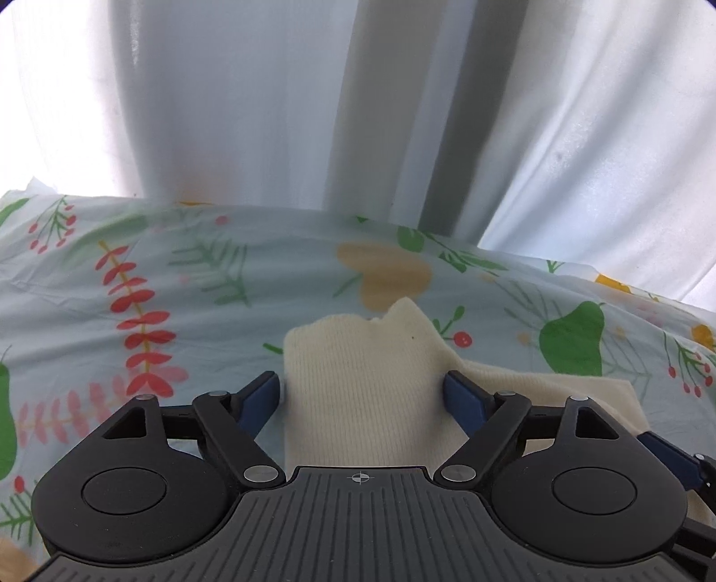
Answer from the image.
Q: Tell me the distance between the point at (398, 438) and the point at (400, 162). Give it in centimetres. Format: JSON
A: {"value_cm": 19.9}
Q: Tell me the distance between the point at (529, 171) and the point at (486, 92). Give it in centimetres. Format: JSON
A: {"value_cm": 7.9}
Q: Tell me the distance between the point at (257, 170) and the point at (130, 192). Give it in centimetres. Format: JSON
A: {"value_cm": 14.7}
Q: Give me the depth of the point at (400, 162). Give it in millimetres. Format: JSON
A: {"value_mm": 242}
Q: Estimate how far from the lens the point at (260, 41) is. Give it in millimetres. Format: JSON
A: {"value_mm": 177}
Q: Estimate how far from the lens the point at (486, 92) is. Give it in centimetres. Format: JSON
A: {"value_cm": 19.5}
